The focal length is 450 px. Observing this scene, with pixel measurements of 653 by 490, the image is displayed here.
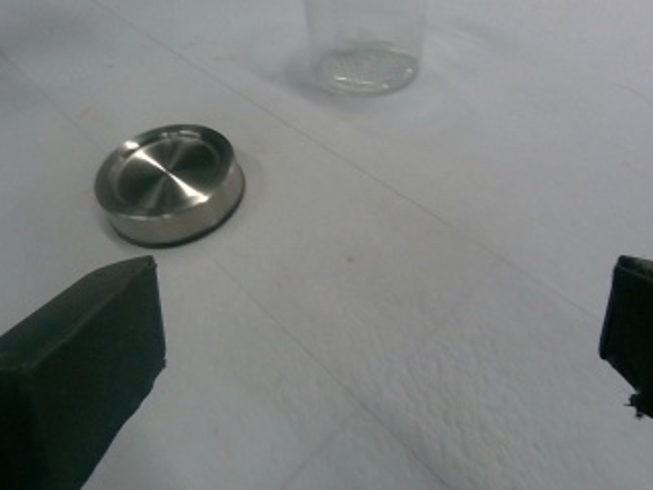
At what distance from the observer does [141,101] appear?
0.987ft

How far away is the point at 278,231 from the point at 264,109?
0.104 metres

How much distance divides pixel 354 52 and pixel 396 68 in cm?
3.2

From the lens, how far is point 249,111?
0.286 m

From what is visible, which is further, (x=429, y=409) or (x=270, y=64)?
(x=270, y=64)

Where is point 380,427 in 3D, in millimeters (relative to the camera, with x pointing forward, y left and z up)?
(162, -20, -67)

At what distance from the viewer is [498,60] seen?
11.87 inches

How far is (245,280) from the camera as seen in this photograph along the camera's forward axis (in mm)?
206

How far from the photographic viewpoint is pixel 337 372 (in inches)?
6.95

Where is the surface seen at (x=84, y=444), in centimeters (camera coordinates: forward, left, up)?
(6.4, 3.5, -2.9)

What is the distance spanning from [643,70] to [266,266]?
27.6 cm

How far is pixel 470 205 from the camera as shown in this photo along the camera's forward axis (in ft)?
0.734

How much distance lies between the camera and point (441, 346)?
0.589 ft

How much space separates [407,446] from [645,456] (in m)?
0.082

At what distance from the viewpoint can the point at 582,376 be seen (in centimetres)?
16.7

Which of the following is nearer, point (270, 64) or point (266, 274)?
point (266, 274)

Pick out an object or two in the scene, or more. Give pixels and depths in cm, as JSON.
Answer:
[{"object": "lid", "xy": [170, 184], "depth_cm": 22.3}, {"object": "jar", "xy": [364, 47], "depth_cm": 27.8}]

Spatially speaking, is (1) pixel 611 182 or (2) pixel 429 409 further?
(1) pixel 611 182
